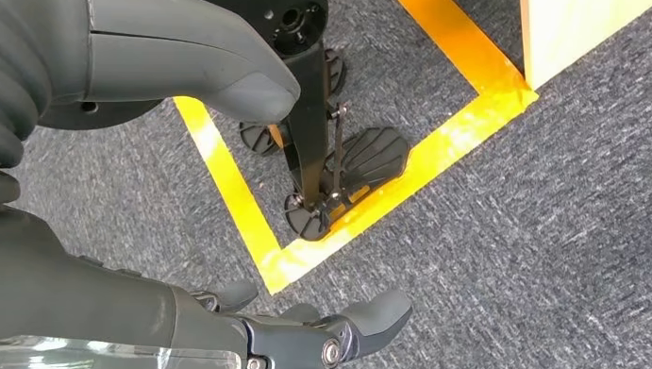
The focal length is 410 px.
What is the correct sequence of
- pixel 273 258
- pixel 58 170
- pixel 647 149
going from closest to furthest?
pixel 647 149 < pixel 273 258 < pixel 58 170

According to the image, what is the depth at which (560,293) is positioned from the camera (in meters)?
0.528

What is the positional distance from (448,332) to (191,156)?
61.0 cm

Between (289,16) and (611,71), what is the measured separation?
0.457 metres

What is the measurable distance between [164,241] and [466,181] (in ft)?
2.014

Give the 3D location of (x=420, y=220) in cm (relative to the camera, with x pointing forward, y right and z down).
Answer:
(62.4, 14.2, 5.5)

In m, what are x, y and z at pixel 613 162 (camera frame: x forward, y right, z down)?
(0.536, 0.362, -0.027)

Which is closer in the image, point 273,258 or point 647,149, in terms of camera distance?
point 647,149

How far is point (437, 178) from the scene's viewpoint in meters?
0.626

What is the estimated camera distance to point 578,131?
56.0cm

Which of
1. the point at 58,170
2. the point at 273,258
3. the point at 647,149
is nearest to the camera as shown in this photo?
the point at 647,149

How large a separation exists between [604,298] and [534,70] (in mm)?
297

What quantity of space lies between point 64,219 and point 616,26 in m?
1.193

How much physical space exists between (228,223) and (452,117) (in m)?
0.446

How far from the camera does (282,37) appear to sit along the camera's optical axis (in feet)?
1.130

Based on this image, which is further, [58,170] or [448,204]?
[58,170]

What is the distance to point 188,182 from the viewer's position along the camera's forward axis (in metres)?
0.852

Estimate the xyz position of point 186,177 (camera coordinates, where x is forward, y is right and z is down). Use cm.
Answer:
(85.7, -30.0, -1.4)

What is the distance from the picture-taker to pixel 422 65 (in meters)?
0.673

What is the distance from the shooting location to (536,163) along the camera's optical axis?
574 mm

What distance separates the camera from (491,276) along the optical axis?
56.7cm

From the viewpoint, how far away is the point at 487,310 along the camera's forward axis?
55.9 centimetres

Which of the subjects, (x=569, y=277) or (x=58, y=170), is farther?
(x=58, y=170)
